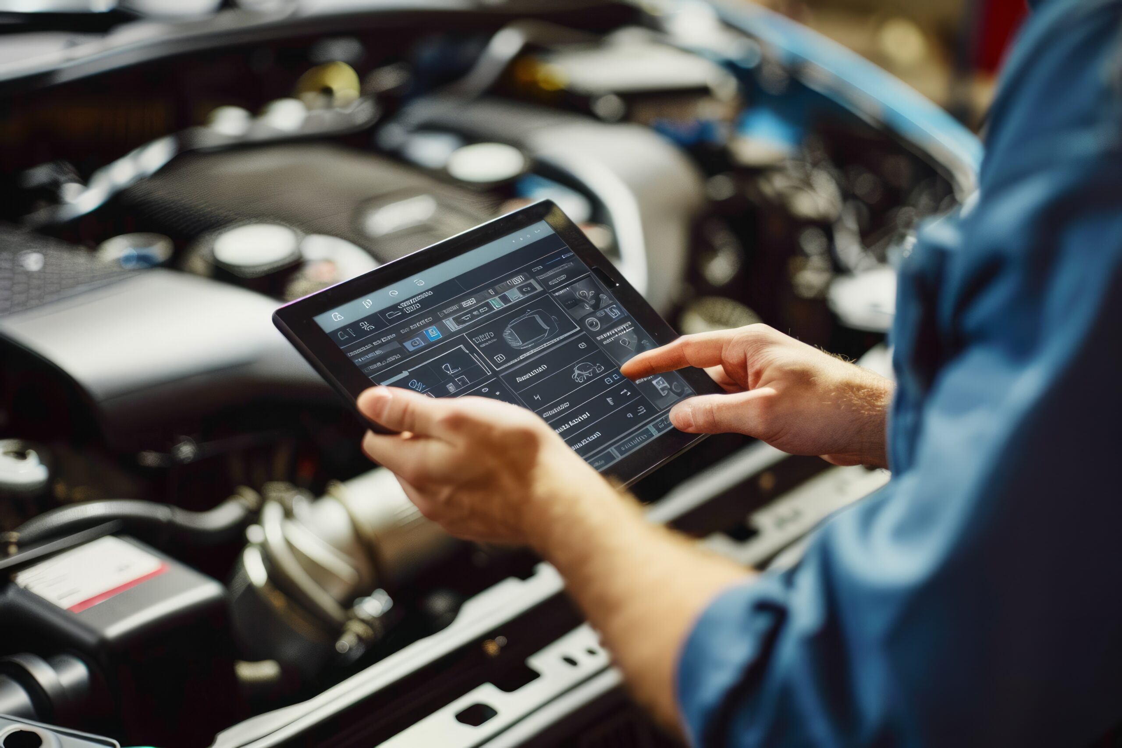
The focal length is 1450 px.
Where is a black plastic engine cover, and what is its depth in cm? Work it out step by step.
Location: (302, 197)
Edges: (130, 187), (494, 204)
Size in the image = √((494 − 130)² + (204 − 187)²) = 364 px
Actual size ≈ 29.4 cm
Distance = focal length × actual size / size in the image = 1450 × 29.4 / 364 = 117.1 cm
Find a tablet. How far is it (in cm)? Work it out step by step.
Location: (508, 335)
Edges: (279, 309), (717, 389)
Size in the image = √((717 − 279)² + (389 − 309)²) = 445 px
Actual size ≈ 26.5 cm
Distance = focal length × actual size / size in the image = 1450 × 26.5 / 445 = 86.3 cm
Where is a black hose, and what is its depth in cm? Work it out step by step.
Location: (143, 520)
Edges: (16, 529), (253, 516)
Size in the image = √((253 − 16)² + (529 − 516)²) = 237 px
Actual size ≈ 15.2 cm
Distance = focal length × actual size / size in the image = 1450 × 15.2 / 237 = 93.0 cm
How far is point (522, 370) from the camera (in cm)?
85.6
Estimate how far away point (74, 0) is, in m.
1.251
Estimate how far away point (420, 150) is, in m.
1.349
